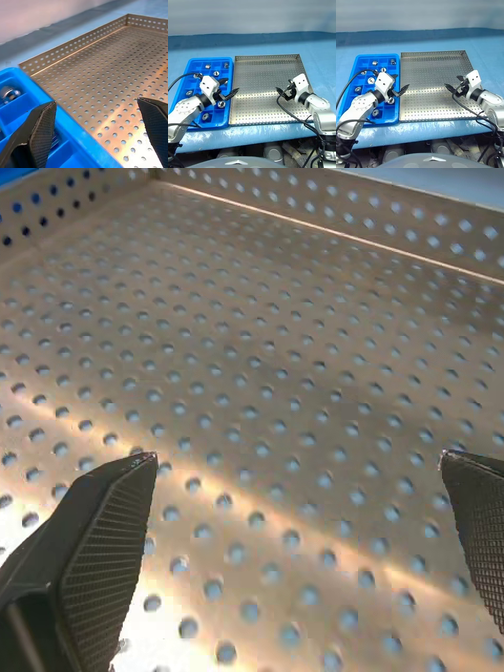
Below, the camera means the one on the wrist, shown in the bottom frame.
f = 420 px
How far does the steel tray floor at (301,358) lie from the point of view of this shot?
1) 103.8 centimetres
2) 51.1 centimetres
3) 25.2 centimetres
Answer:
3)
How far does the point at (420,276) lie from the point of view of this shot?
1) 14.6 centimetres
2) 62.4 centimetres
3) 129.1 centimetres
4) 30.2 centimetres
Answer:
4)
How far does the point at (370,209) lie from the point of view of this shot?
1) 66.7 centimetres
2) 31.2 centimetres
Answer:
2)
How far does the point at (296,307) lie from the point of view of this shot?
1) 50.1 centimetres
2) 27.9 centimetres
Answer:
2)
